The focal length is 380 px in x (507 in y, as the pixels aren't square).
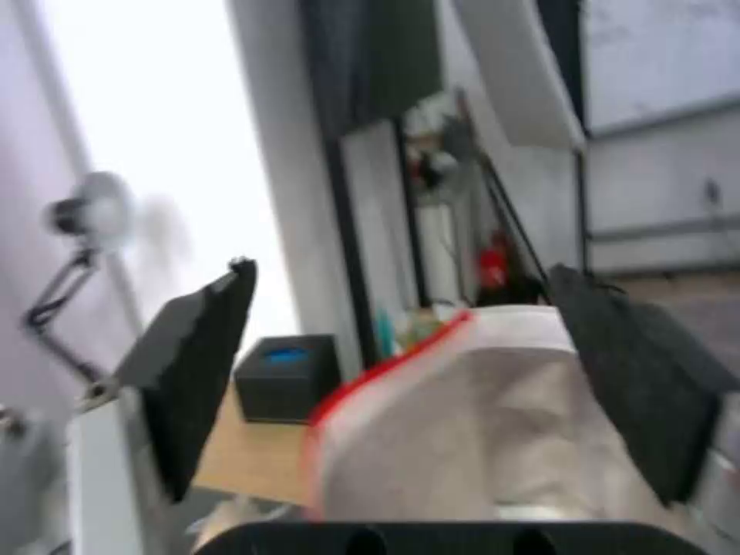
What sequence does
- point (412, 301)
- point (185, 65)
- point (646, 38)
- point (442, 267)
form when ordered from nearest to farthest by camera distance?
point (185, 65), point (412, 301), point (442, 267), point (646, 38)

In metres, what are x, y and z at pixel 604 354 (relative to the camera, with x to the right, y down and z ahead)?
(0.063, 0.015, 0.100)

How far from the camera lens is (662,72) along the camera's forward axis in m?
2.279

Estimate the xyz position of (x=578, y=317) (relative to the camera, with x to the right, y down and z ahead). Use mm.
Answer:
(62, 9, 112)

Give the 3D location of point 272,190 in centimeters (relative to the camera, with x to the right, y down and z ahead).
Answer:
(-19.8, -13.4, 75.4)

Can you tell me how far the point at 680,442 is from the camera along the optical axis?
3.06 inches

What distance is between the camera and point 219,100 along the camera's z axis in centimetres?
75.0

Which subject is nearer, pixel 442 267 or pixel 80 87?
pixel 80 87

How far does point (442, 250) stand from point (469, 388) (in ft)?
4.599

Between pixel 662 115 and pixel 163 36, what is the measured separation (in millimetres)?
2802

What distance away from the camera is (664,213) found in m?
2.619

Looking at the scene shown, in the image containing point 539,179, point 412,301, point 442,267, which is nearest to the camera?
point 412,301

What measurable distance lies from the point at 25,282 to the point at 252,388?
897 millimetres

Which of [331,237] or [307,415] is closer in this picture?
[307,415]

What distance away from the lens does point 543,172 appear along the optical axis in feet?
8.988

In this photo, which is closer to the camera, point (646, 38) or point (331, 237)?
point (331, 237)

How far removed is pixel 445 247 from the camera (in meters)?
1.647

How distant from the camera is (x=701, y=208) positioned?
2.532 m

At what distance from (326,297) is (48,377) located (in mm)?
971

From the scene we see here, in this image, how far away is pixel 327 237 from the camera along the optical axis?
2.950 ft

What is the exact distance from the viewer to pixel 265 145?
28.89 inches

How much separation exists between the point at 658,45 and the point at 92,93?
9.411 ft

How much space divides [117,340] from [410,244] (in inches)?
37.11
